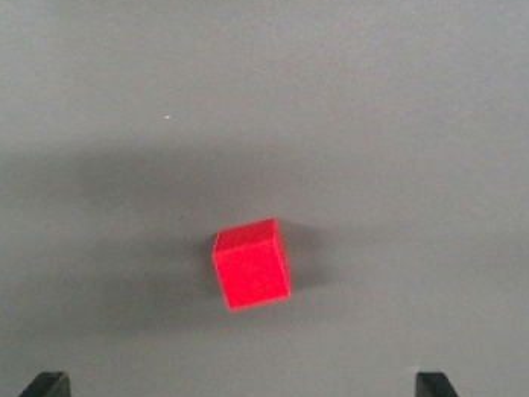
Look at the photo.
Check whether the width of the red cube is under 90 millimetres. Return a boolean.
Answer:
True
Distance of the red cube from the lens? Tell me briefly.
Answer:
302 millimetres from the camera.
